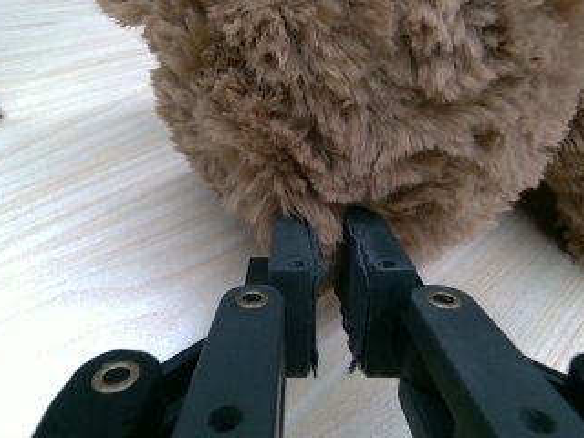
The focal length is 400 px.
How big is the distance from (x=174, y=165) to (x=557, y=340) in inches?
6.59

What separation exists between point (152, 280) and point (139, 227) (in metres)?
0.026

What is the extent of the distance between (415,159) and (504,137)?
20 mm

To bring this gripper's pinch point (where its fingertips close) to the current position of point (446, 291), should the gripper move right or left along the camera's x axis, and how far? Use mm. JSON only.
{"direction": "right", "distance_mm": 20}

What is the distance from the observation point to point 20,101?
0.662 feet

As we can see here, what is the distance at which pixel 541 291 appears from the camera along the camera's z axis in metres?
0.154

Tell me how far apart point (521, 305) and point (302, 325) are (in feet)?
0.360

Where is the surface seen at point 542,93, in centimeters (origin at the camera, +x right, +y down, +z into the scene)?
(5.6, -2.8, 8.9)

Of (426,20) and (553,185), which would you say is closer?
(426,20)

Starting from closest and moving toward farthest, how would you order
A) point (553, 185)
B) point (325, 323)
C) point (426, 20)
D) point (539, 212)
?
point (426, 20) < point (325, 323) < point (553, 185) < point (539, 212)

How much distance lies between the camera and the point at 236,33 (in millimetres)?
81

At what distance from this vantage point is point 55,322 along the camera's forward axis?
0.123 metres

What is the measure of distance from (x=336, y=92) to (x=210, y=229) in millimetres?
91

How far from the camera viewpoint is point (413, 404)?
6.9cm

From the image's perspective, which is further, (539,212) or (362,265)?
(539,212)

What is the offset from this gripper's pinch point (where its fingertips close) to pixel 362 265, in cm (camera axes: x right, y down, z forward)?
(0.5, 0.2, -3.3)

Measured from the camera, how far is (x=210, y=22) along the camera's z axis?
8.3 centimetres

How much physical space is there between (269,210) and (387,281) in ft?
0.118

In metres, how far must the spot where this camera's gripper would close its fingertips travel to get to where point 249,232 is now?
0.051

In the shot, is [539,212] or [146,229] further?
[539,212]

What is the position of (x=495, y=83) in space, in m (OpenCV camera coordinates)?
(0.043, -0.029, 0.084)

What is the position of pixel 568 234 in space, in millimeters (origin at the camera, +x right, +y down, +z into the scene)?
(119, 7, 169)

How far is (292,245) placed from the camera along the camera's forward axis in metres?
0.085

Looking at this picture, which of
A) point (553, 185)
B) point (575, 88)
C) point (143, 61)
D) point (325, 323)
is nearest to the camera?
point (575, 88)

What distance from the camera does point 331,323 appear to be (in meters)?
0.134

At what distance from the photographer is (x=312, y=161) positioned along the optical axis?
0.290 ft

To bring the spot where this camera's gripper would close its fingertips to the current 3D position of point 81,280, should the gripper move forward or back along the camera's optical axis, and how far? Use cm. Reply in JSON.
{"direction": "forward", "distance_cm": 2.1}
